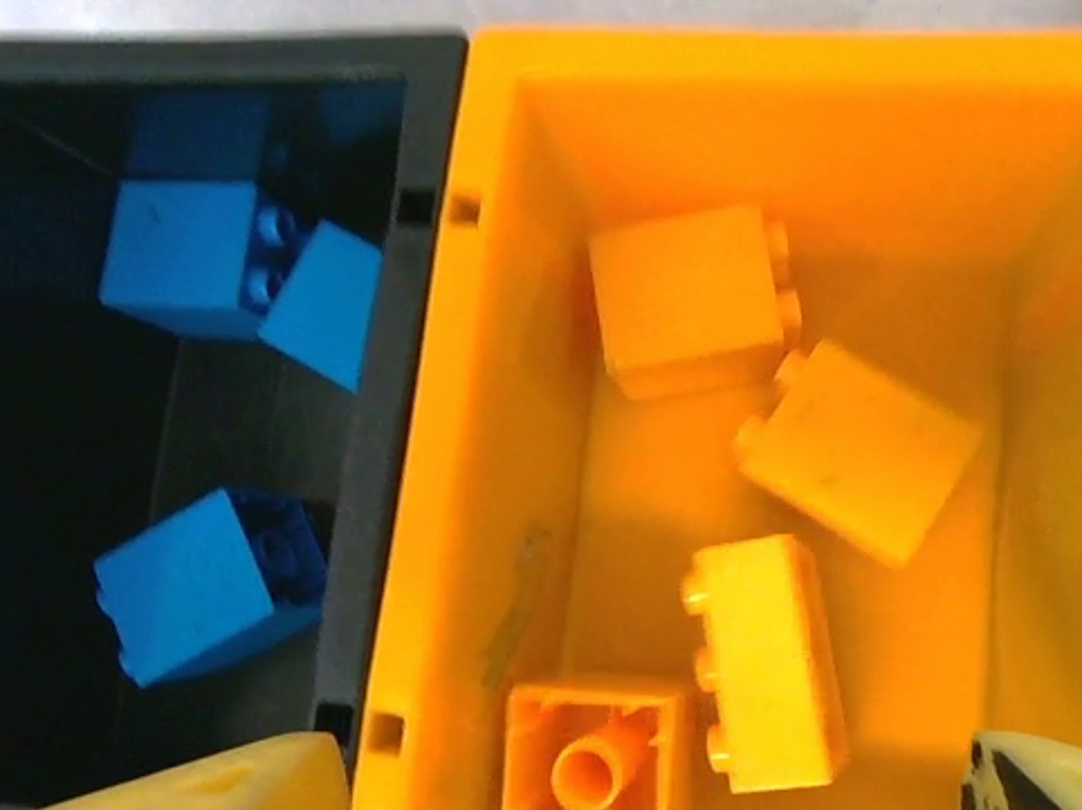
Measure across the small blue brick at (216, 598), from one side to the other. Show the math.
True span ≈ 3.8 cm
Opposite edges: (179, 512), (242, 656)
Apparent span = √((242 − 179)² + (656 − 512)²) = 157 px
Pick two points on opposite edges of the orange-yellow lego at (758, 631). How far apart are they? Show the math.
True span ≈ 4.9 cm
Opposite edges: (744, 540), (784, 789)
Apparent span = √((784 − 744)² + (789 − 540)²) = 252 px
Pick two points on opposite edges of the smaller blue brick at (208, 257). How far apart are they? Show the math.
True span ≈ 4.5 cm
Opposite edges: (110, 236), (283, 273)
Apparent span = √((283 − 110)² + (273 − 236)²) = 177 px
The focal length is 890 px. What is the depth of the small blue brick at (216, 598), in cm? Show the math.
Depth = focal length × true span ÷ apparent span = 890 × 3.8 ÷ 157 = 21.5 cm
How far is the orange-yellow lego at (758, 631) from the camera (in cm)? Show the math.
Depth = focal length × true span ÷ apparent span = 890 × 4.9 ÷ 252 = 17.3 cm
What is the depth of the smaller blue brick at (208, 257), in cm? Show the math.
Depth = focal length × true span ÷ apparent span = 890 × 4.5 ÷ 177 = 22.6 cm
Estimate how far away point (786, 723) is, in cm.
17.2
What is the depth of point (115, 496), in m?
0.230
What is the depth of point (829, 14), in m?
0.230
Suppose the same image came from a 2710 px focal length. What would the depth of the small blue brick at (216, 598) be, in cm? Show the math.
Depth = focal length × true span ÷ apparent span = 2710 × 3.8 ÷ 157 = 65.6 cm
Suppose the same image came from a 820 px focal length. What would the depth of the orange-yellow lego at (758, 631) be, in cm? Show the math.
Depth = focal length × true span ÷ apparent span = 820 × 4.9 ÷ 252 = 15.9 cm
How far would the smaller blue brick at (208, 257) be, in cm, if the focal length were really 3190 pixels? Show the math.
Depth = focal length × true span ÷ apparent span = 3190 × 4.5 ÷ 177 = 81.1 cm
